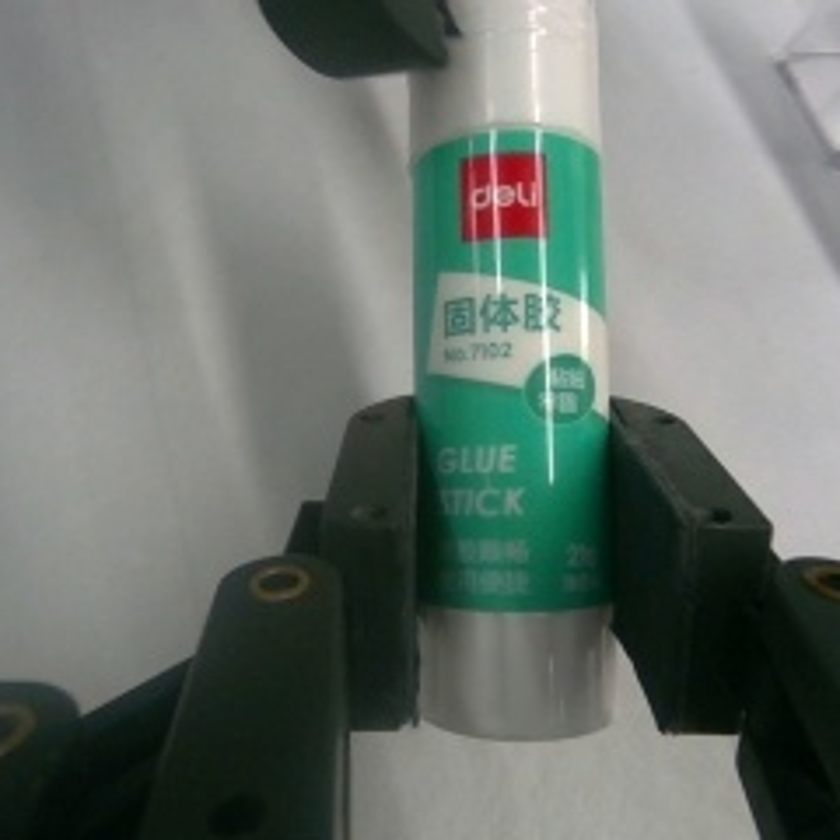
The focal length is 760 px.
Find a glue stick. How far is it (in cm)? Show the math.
Location: (502, 110)
Edge pixels: (419, 370), (604, 367)
Apparent span = √((604 - 419)² + (370 - 367)²) = 185 px
Physical span ≈ 2.0 cm
Distance = focal length · physical span / apparent span = 760 · 2.0 / 185 = 8.2 cm
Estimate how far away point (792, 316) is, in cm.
20.2
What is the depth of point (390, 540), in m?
0.07
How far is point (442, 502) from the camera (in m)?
0.08
